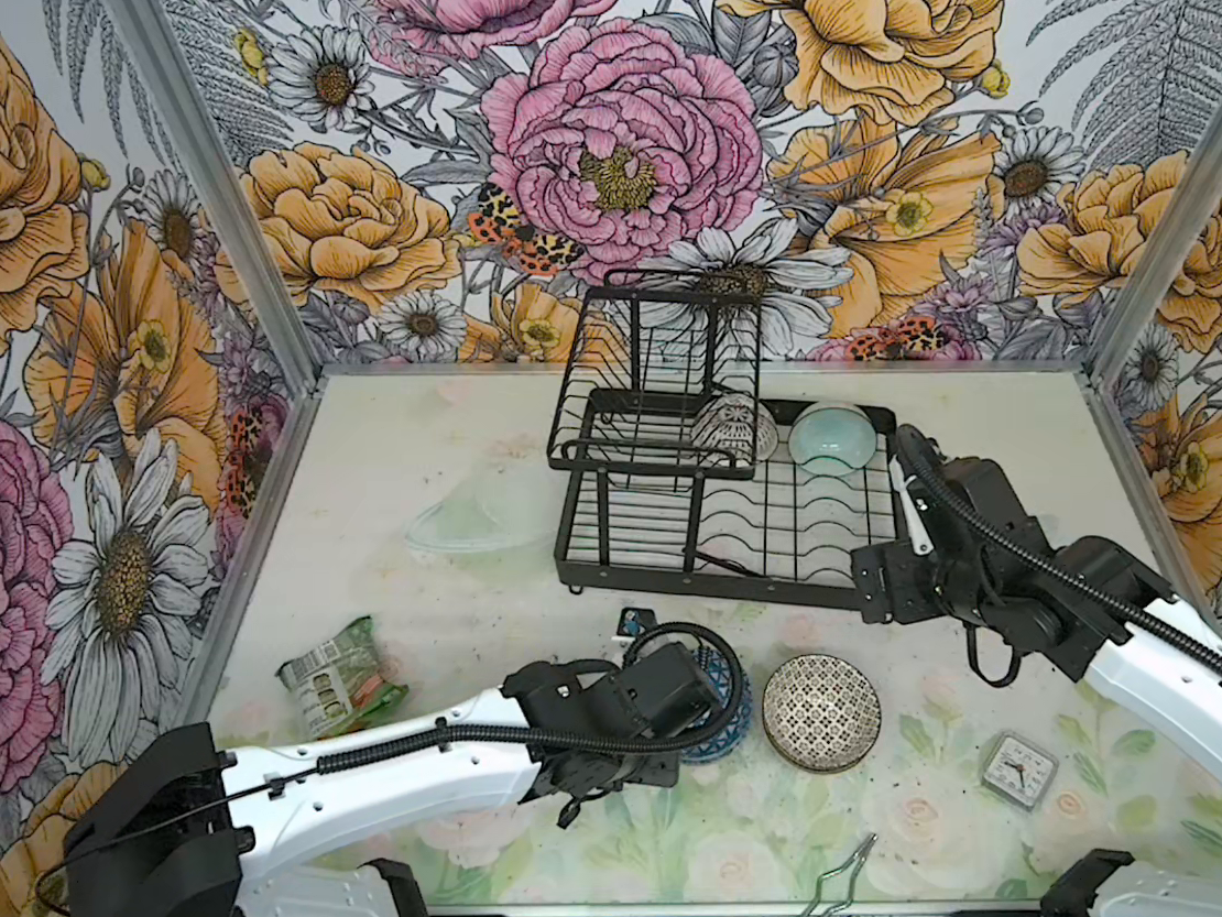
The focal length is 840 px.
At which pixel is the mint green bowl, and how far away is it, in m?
(815, 441), 1.095 m
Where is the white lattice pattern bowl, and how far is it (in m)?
(751, 433), 0.833 m
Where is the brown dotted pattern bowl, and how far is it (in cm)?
(822, 713), 87.6 cm
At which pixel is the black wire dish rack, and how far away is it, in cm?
(667, 456), 87.0 cm
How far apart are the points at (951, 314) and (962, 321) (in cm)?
2.3
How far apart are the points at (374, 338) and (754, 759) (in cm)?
80.5
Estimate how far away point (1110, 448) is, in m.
1.168
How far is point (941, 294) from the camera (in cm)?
118.7
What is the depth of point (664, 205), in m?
1.070
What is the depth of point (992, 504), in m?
0.580
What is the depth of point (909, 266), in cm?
113.6
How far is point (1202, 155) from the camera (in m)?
1.002
